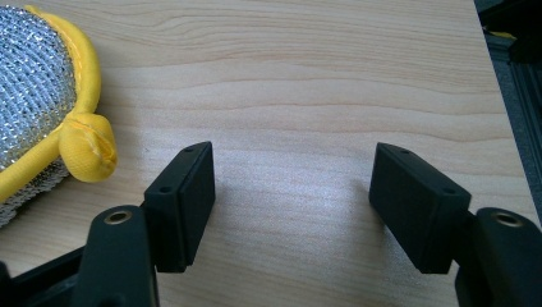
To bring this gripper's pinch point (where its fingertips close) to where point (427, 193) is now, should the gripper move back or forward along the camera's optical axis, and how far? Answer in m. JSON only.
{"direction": "back", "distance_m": 0.046}

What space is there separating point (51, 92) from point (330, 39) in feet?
0.424

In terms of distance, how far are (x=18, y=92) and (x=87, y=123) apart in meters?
0.031

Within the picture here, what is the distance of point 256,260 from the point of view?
0.098 meters

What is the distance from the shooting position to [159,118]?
12.6 centimetres

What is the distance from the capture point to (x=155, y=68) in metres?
0.140

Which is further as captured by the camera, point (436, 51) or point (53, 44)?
point (436, 51)

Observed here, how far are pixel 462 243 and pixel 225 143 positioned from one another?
8.8cm

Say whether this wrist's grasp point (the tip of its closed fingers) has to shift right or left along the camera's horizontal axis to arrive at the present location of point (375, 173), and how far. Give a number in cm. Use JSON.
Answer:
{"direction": "right", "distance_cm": 2.5}

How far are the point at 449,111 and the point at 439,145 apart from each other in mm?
20

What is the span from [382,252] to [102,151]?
99 mm

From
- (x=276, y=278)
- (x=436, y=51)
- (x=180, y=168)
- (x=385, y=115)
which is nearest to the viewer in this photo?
(x=180, y=168)

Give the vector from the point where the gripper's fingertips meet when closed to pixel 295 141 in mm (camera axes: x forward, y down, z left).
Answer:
(8, -12, -2)

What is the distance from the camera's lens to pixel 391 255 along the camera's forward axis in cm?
9.9

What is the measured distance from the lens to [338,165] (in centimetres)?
11.5

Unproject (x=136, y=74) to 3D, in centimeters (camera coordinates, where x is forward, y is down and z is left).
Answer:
(13.8, -3.9, 6.7)

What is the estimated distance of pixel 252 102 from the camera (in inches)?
5.13

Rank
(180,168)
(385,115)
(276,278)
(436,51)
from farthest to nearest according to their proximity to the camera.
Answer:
(436,51), (385,115), (276,278), (180,168)

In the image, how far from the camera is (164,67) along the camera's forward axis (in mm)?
141

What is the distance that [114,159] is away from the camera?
8.7 centimetres

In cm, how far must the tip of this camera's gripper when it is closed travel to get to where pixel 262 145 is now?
1.7

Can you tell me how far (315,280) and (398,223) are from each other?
36 millimetres

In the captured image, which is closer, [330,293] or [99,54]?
[330,293]

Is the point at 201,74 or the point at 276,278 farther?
the point at 201,74

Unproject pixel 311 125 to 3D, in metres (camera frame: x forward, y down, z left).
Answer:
(0.124, -0.012, -0.018)

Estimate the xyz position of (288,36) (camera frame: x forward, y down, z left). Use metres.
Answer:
(0.153, -0.064, -0.010)

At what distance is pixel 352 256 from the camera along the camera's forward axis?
99 millimetres
